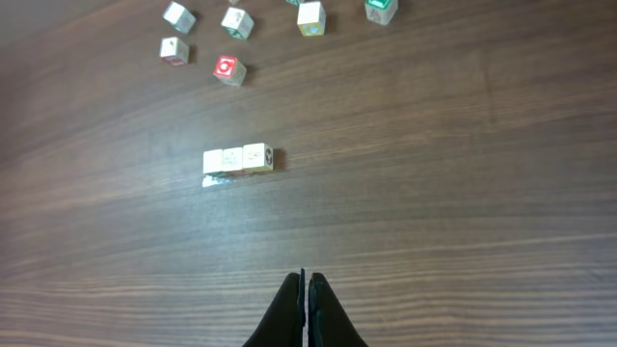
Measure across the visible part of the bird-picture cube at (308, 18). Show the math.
True size ≈ 3.6 cm
Edges: (298, 18), (325, 18)
Size in pixels = 325 − 298 = 27 px
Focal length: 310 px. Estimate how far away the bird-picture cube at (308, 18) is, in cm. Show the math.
Distance = focal length × true size / size in pixels = 310 × 3.6 / 27 = 41.3 cm
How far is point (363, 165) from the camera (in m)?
0.382
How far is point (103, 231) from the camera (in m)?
0.492
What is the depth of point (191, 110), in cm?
48.1
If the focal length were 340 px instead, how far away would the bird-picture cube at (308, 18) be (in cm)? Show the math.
Distance = focal length × true size / size in pixels = 340 × 3.6 / 27 = 45.3 cm
